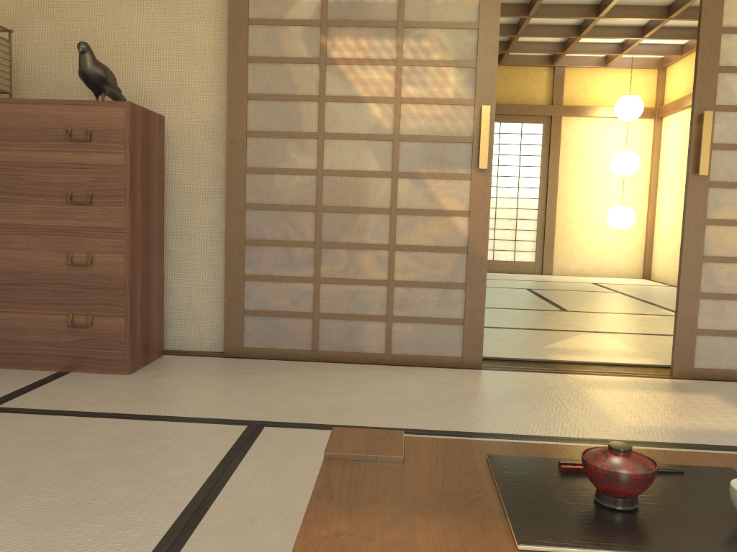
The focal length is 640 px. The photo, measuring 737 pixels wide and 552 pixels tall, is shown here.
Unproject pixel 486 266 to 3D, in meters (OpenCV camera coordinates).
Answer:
(0.58, -0.05, 3.16)

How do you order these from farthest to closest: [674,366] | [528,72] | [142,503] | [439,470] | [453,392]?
[528,72], [674,366], [453,392], [142,503], [439,470]

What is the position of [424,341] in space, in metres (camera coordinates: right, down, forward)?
(0.28, 0.33, 3.23)

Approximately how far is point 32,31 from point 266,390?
2.28 meters

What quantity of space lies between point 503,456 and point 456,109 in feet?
7.69

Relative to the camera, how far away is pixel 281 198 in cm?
320

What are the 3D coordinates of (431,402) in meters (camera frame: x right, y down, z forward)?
(0.25, 0.51, 2.56)

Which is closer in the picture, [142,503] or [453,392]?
[142,503]

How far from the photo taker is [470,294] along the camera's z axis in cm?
318

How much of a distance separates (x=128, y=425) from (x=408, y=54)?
210cm

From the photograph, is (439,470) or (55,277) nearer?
(439,470)

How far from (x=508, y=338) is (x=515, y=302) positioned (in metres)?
1.85

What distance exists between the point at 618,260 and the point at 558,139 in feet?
6.28

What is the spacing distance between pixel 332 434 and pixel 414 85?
2.34m

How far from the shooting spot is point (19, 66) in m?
3.32

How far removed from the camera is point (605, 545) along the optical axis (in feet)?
2.54

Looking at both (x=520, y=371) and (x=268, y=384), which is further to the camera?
(x=520, y=371)

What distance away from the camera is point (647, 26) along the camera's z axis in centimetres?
723

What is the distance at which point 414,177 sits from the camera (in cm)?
315

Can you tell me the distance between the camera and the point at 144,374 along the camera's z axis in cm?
284

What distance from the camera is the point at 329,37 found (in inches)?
123

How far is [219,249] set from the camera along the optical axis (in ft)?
11.0

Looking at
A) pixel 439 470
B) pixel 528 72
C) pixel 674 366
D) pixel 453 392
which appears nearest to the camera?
pixel 439 470
